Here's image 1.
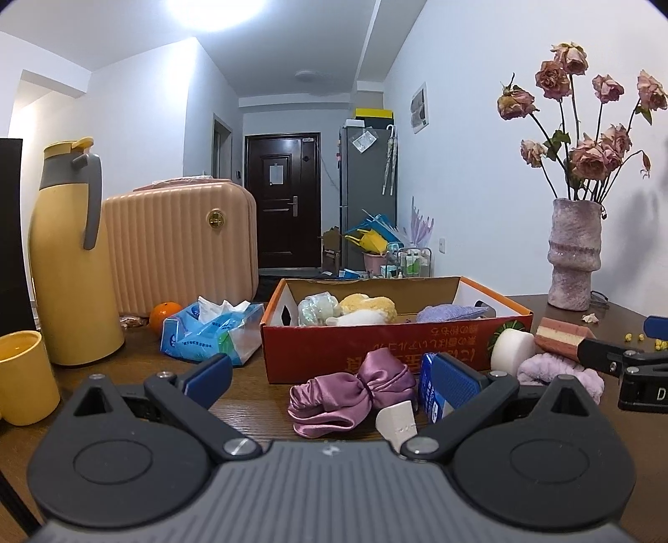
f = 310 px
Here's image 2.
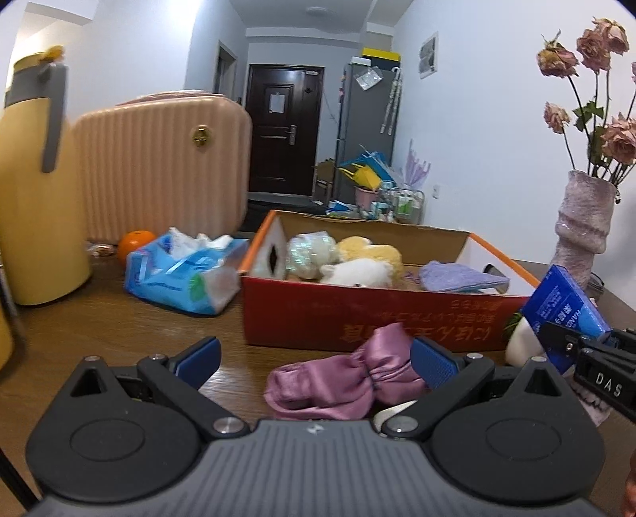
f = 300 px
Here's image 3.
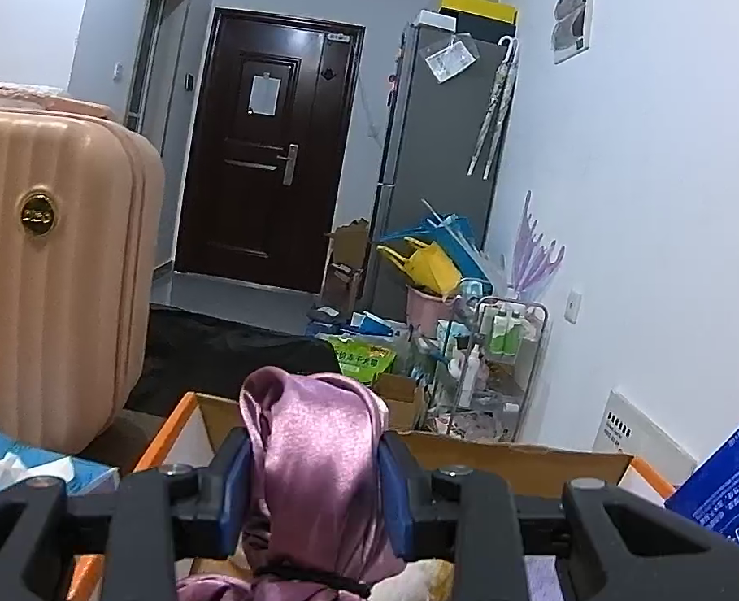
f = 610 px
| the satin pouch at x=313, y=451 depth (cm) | 12.7 |
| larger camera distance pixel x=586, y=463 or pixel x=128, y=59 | pixel x=128, y=59 |
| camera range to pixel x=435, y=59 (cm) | 279.4 |
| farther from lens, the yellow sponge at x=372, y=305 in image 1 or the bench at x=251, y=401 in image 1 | yellow sponge |
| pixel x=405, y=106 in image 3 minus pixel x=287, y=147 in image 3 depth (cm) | -167.5 |
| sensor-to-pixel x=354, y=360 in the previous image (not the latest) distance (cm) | 19.0 |
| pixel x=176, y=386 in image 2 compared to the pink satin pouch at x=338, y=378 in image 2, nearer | pixel x=176, y=386 in image 2 |
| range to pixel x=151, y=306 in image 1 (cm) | 48.7 |
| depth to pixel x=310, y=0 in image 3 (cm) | 425.0 |
